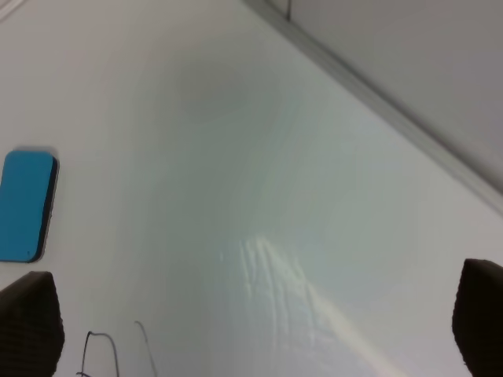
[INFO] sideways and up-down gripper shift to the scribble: 118 millimeters to the left, then 226 millimeters down
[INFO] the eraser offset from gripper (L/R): 214 millimeters to the left
